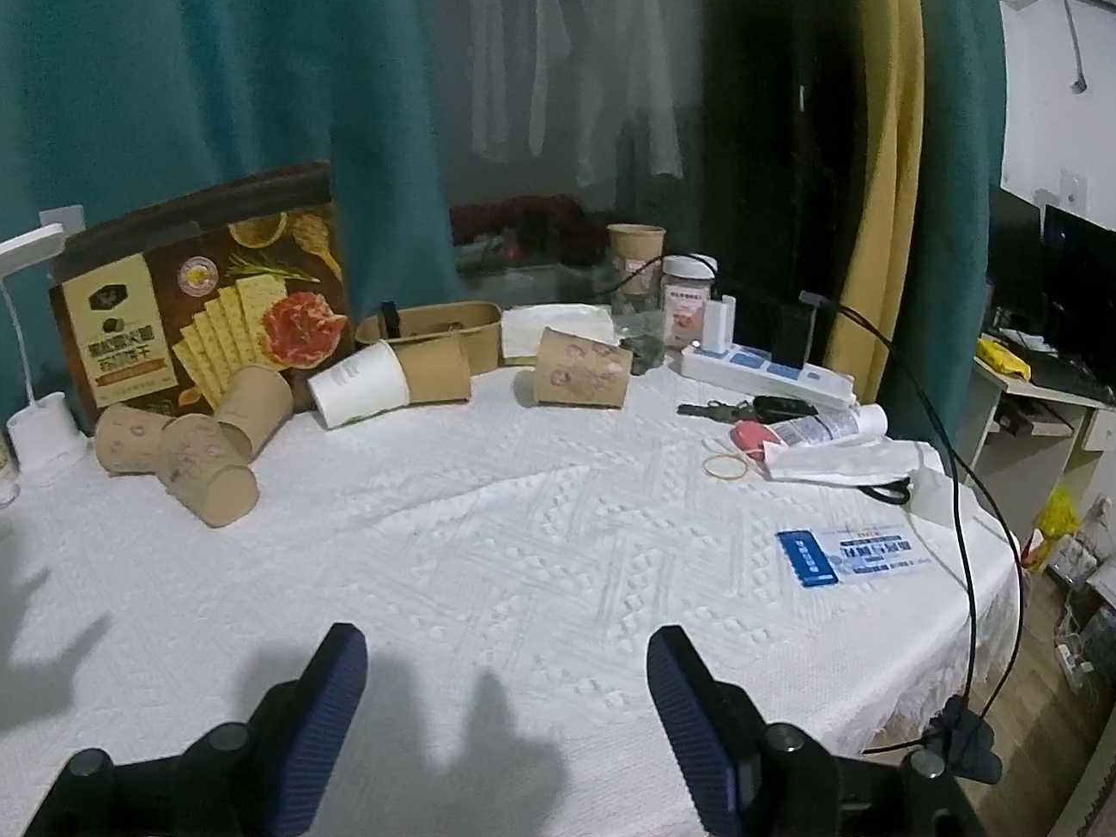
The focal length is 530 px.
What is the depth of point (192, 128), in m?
0.419
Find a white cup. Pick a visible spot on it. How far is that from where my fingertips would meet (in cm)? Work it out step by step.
Where the fingertips would meet: at (507, 639), depth ≈ 12.9 cm
White cup: at (364, 385), depth ≈ 47.8 cm
Ahead = object depth - fingertip depth = 47.8 - 12.9 = 34.9 cm
Right of the fingertips ≈ -13.2 cm
Down from the fingertips ≈ -13.9 cm
Distance = √(ahead² + right² + down²) = √(34.9² + (-13.2)² + (-13.9)²) = 39.8 cm
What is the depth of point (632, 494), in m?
0.381
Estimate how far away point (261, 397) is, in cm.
46.1
